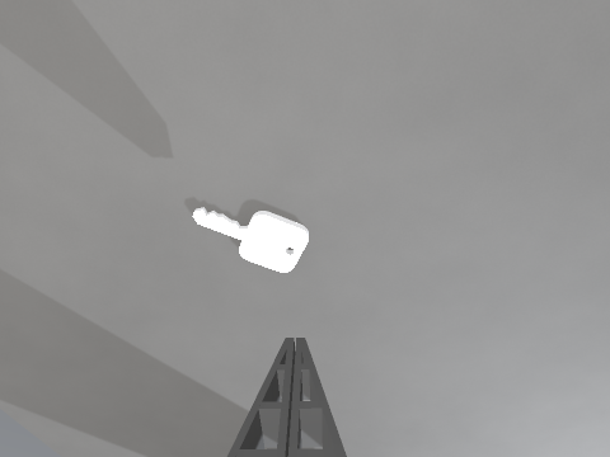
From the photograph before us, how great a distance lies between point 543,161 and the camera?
15.5cm

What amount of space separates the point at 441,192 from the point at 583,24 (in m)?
0.07

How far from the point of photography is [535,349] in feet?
0.69

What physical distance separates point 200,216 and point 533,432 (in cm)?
23.6

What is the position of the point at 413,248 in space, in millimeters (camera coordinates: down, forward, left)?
(9, 180, -47)

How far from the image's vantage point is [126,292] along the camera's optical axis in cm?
20.4

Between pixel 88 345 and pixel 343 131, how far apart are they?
0.18 metres

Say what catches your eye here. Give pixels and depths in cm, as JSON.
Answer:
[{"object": "key", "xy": [262, 238], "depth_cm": 17.7}]

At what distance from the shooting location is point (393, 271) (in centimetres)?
18.8

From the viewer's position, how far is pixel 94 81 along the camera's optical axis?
148 mm

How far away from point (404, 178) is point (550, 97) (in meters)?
0.06

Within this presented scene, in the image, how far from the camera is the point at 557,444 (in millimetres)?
256

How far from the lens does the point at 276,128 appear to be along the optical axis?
0.505 feet

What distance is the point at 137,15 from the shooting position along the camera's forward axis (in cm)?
13.6

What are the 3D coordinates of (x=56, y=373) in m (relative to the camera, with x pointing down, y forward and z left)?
(0.084, 0.243, 0.143)
